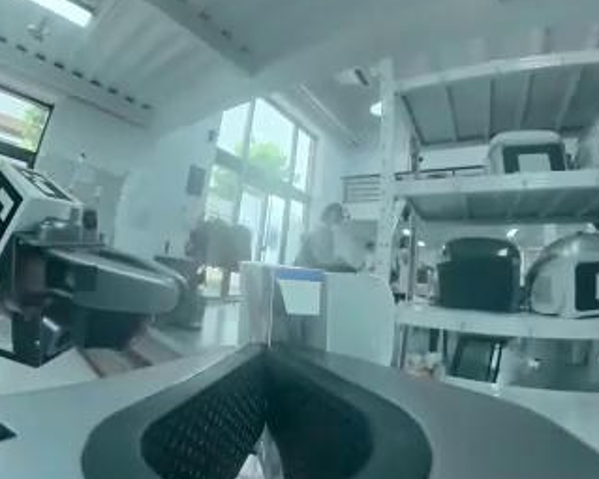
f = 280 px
### As seen in the photo, which lies farther from the camera: the spot at x=162, y=355 or the spot at x=511, y=32?
the spot at x=162, y=355

### As seen in the photo, which lies farther from the camera: the spot at x=472, y=310 or the spot at x=457, y=6?
the spot at x=457, y=6

### As seen in the photo, which lies farther from the camera: the spot at x=62, y=139 or the spot at x=387, y=115?
the spot at x=62, y=139

### Compute the depth of the spot at x=169, y=34 in camera coordinates. (in meters)
approximately 1.90 meters

### What is the distance between the spot at x=169, y=34 and the spot at x=457, y=6, measured point to point? (in meters)
approximately 2.25 meters

### What's the as-the-crow-flies distance from the spot at x=162, y=355 to the spot at x=511, y=32? (in meters)
approximately 3.53 meters

